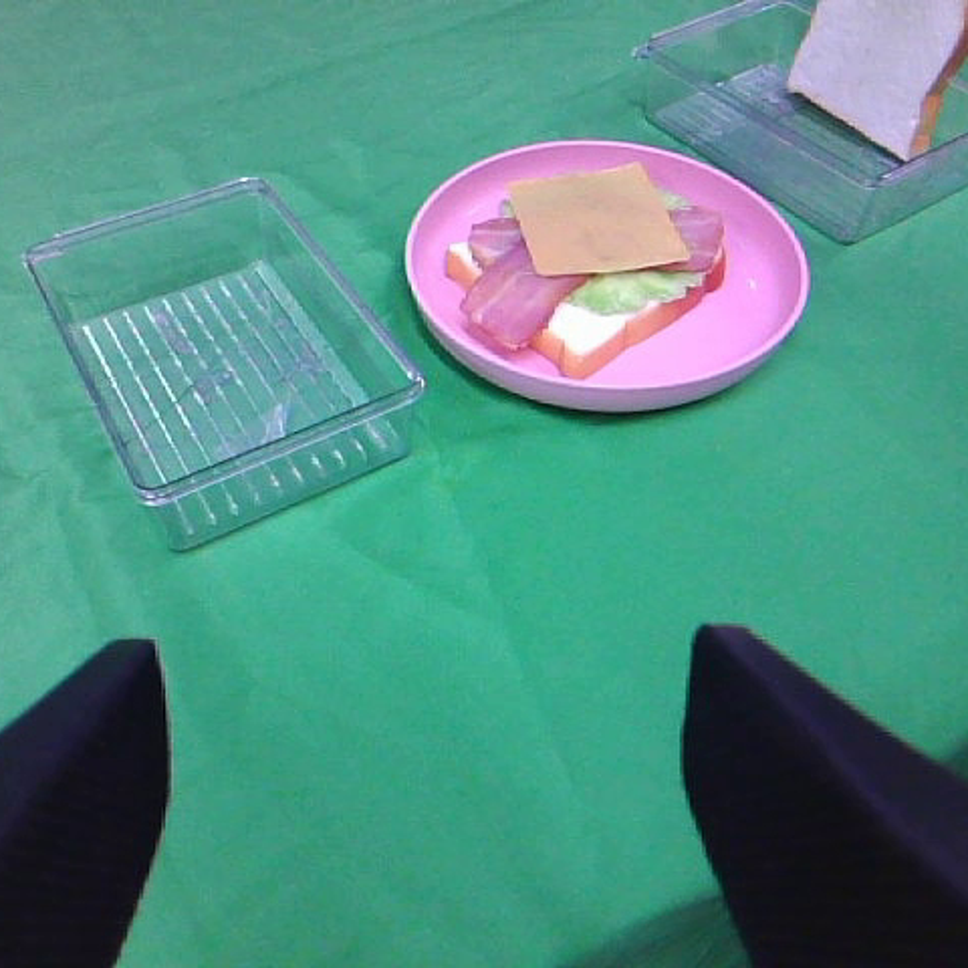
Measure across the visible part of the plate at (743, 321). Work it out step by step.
Physical span ≈ 20.7 cm
Edges: (408, 276), (807, 276)
Span in pixels = 807 − 408 = 399 px
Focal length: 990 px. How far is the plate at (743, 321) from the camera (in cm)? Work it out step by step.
Distance from the camera = focal length × physical span / span in pixels = 990 × 20.7 / 399 = 51.4 cm
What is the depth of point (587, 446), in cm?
47.9
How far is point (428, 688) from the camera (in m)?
0.395
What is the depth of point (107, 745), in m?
0.100
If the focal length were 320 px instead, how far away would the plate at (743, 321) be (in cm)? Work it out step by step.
Distance from the camera = focal length × physical span / span in pixels = 320 × 20.7 / 399 = 16.6 cm
